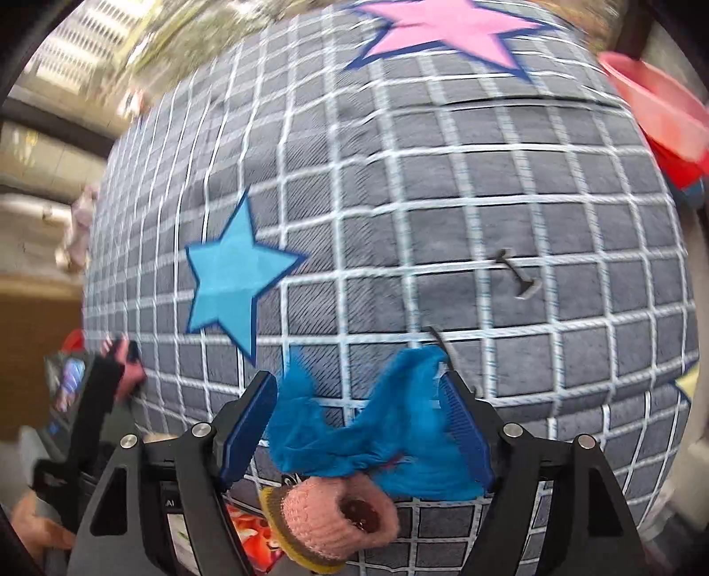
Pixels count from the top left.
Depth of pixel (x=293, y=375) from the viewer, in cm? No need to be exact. 16 centimetres.
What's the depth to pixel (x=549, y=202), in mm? Approximately 119 millimetres.
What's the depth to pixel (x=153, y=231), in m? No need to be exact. Somewhere near 0.22 metres.
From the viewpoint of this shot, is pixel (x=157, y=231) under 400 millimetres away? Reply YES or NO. YES
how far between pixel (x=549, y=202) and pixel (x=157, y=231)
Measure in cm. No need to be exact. About 33 centimetres apart.
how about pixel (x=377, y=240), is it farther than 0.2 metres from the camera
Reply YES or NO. NO
